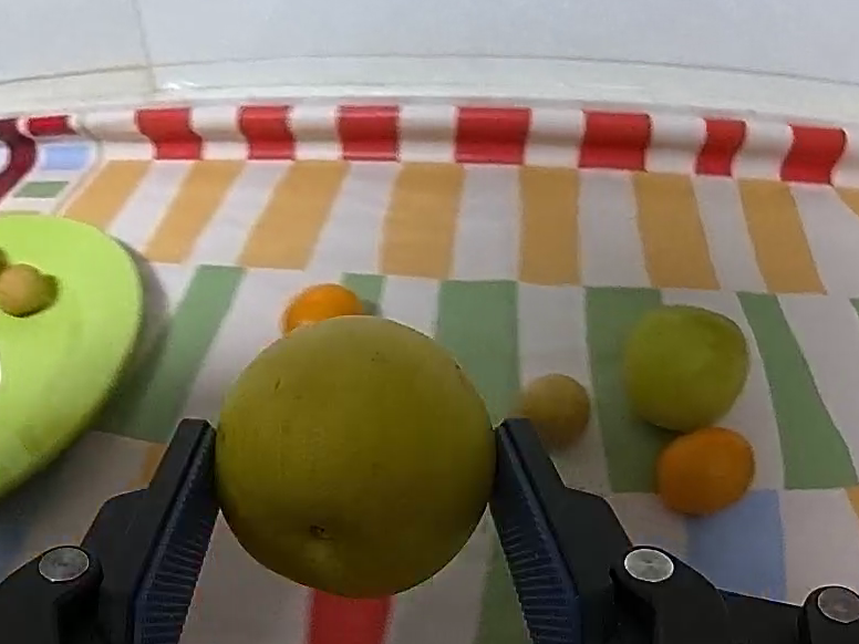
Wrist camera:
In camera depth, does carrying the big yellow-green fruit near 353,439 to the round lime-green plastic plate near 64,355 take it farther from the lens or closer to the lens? Farther
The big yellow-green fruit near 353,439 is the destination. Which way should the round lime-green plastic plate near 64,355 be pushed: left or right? Right
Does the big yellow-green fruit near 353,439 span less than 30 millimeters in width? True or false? False
